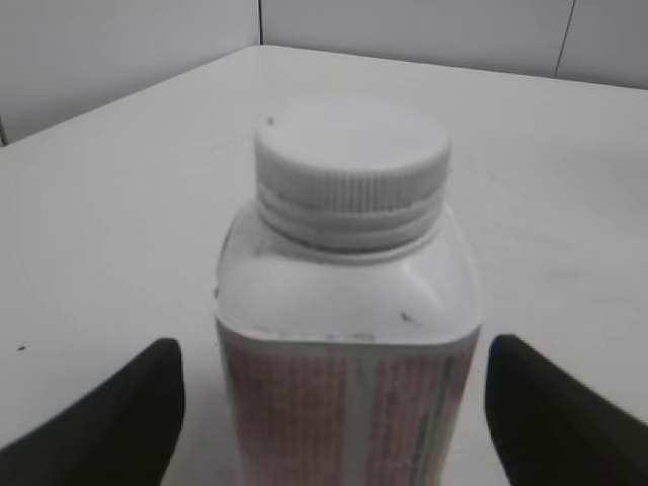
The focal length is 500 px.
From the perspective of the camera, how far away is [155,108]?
0.51 metres

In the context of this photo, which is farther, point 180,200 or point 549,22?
point 549,22

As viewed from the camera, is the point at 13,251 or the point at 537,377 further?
the point at 13,251

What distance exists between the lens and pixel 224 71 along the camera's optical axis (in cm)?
64.3

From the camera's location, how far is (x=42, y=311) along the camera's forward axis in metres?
0.24

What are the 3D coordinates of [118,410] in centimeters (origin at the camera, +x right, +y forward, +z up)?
(-3.5, 8.7, -3.2)

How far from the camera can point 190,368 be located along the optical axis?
0.698 feet

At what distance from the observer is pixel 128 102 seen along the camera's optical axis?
1.740ft

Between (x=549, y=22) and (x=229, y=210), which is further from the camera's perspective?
(x=549, y=22)

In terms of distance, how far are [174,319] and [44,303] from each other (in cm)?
6.8

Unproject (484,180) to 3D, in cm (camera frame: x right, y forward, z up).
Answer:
(11.9, 37.0, 3.4)

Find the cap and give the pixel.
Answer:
[351, 165]

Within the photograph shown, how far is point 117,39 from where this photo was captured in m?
0.53

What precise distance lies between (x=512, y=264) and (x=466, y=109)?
0.892 feet

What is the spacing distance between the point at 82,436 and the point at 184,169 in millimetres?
324

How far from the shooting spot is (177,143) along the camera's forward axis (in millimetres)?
432

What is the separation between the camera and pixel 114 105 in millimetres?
521

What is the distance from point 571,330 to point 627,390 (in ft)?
0.12
